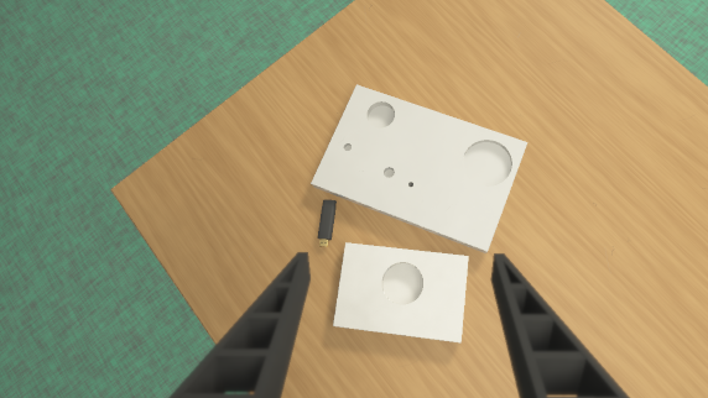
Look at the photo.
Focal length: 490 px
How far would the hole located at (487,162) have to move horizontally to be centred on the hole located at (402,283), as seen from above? 5.4 in
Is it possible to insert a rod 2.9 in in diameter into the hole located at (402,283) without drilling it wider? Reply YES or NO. NO
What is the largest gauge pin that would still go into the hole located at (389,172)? 0.4 in
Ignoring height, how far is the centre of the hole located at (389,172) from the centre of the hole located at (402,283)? 4.1 in
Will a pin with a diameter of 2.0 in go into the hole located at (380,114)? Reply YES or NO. NO
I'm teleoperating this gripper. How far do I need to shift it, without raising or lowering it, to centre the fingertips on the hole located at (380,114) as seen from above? 7.2 in
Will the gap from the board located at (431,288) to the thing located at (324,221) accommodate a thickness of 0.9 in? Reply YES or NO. NO
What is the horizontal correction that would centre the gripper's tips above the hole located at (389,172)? 4.9 in
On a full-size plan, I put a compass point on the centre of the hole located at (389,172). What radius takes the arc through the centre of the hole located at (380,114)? 2.4 in
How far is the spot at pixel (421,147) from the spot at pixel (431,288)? 5.2 in
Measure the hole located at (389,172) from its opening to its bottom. 0.3 in
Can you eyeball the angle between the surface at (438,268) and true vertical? 90°
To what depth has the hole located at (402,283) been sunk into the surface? 0.4 in
